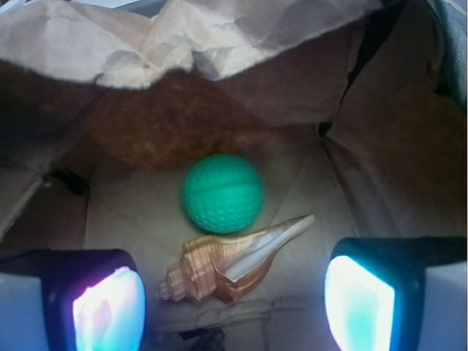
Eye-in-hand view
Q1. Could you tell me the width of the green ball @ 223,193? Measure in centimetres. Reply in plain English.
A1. roughly 4.0 cm

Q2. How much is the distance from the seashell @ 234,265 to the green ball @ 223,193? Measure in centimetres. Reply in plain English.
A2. It's about 3.2 cm.

